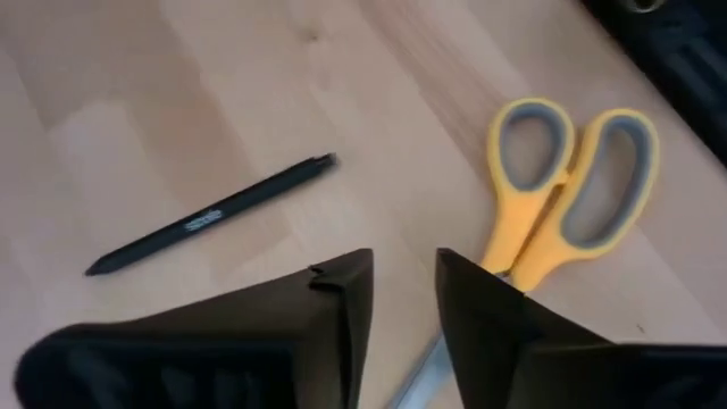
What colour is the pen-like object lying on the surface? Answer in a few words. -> Black
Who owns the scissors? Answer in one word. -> Unknown
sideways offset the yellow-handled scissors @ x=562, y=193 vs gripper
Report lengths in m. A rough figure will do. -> 0.08 meters to the right
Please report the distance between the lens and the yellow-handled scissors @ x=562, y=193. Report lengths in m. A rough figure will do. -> 0.17 meters
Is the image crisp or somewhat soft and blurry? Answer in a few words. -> Somewhat soft and blurry
